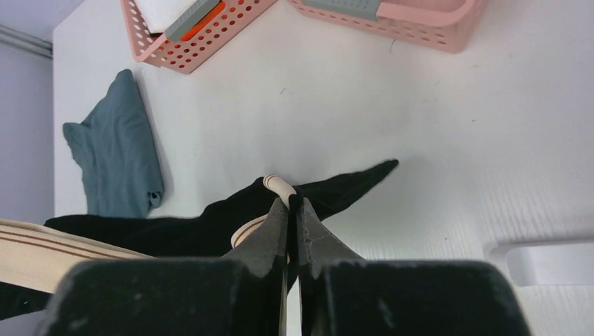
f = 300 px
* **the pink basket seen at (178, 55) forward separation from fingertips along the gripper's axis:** 30.8 cm
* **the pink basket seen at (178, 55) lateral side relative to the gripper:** left
